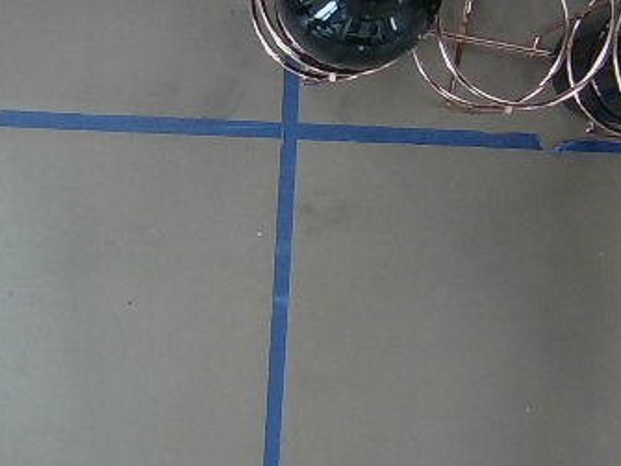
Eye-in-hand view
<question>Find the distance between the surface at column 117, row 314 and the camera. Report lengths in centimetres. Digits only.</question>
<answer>52.2</answer>
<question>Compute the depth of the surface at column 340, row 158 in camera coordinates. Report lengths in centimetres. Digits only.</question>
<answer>52.1</answer>
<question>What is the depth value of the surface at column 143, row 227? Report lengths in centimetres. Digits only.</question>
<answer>51.6</answer>
